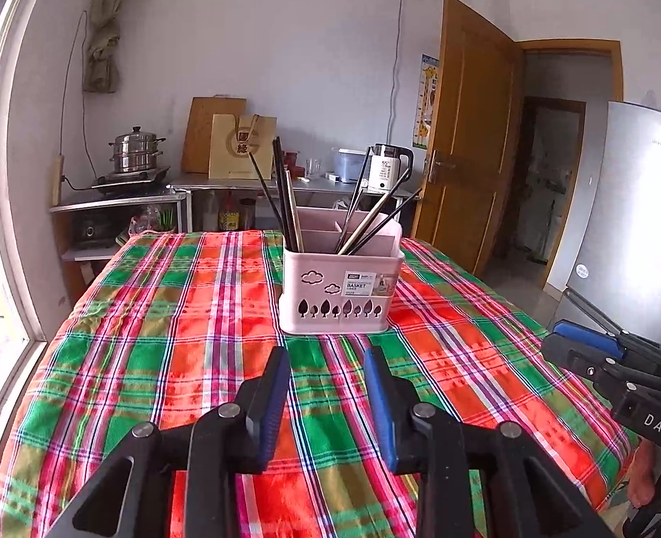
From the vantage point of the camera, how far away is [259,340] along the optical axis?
1.106 feet

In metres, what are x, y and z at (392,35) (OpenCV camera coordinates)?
(0.395, -1.487, 1.390)

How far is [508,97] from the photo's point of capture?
1.384 metres

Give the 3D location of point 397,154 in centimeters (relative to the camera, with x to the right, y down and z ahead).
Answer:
(32.1, -55.5, 131.4)

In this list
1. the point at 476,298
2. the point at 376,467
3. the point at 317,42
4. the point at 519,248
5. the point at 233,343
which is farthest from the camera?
the point at 519,248

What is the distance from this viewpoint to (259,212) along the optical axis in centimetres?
155.5

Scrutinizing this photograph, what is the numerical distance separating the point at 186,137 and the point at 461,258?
5.973ft

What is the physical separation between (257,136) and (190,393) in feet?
4.208

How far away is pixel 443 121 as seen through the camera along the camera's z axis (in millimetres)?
1294

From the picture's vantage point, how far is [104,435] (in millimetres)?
172

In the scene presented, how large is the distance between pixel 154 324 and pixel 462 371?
1.300 ft

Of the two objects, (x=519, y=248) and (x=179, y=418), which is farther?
(x=519, y=248)

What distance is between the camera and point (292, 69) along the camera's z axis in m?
1.379

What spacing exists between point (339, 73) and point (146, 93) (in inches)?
44.06

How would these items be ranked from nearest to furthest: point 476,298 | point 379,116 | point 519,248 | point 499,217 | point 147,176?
point 476,298 < point 147,176 < point 379,116 < point 499,217 < point 519,248

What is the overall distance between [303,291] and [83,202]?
126.5cm

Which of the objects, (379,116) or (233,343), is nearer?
(233,343)

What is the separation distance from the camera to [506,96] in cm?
137.0

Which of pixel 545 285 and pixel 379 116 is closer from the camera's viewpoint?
pixel 379 116

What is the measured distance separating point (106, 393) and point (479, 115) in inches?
73.86

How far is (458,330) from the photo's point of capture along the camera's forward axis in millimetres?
398

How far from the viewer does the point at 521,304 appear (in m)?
2.091

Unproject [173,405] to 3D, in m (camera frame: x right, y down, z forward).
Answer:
(-0.151, 0.129, 0.229)
